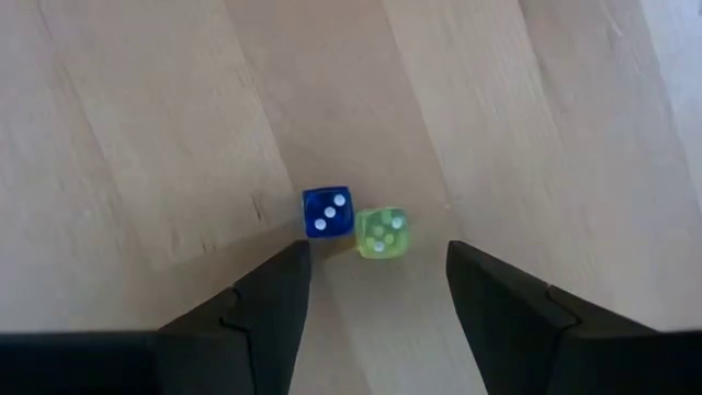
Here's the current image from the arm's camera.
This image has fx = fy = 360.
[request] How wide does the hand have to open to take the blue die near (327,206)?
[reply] 1.4cm
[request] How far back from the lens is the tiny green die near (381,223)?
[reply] 10.2cm
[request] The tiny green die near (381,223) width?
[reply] 1.5cm
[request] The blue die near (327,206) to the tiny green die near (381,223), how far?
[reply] 1.6cm
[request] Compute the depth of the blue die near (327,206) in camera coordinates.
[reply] 9.9cm
